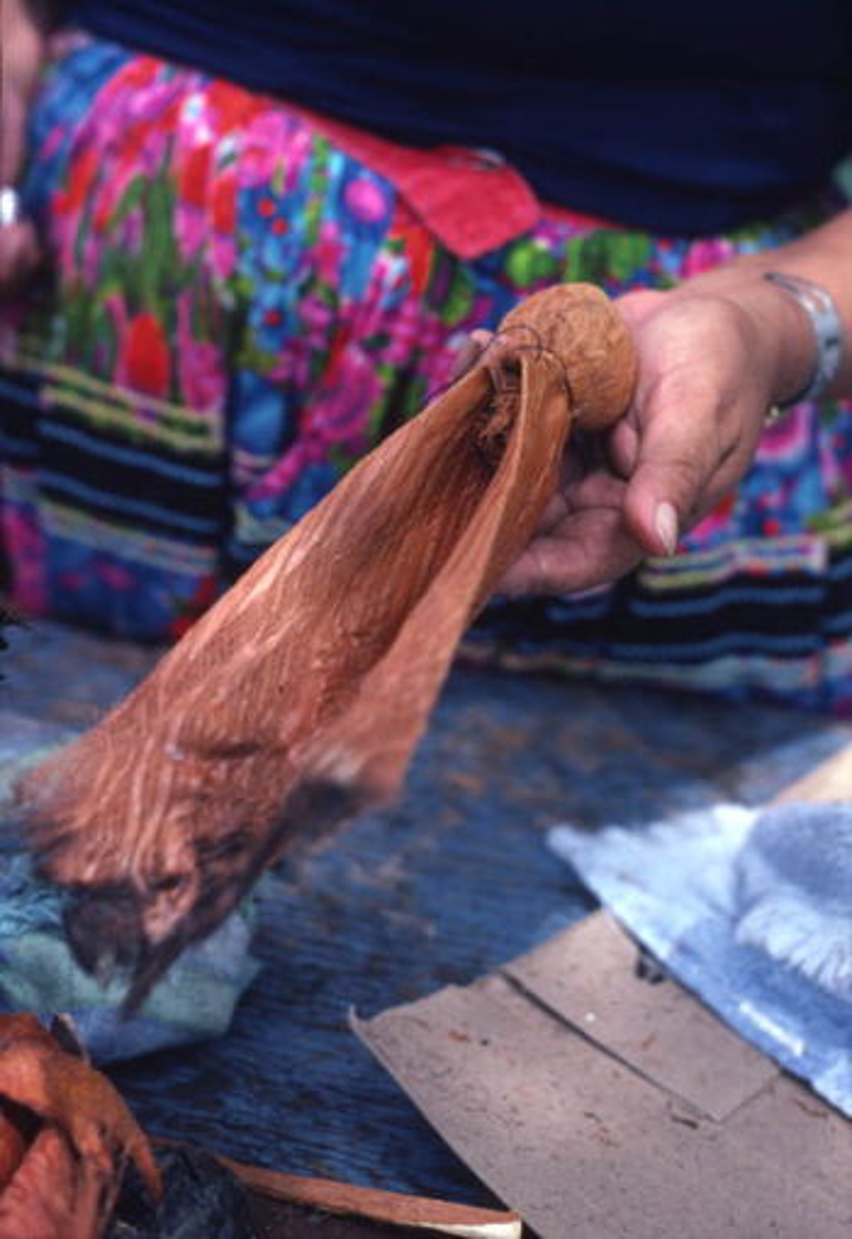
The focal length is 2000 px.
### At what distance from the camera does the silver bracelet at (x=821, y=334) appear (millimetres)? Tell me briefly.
It's roughly 930 mm from the lens.

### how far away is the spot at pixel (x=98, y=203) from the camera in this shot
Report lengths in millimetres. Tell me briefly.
1123 mm from the camera.

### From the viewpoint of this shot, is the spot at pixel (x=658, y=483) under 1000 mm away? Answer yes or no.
Yes

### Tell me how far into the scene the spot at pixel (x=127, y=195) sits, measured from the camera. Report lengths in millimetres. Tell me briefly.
That's 1113 mm.

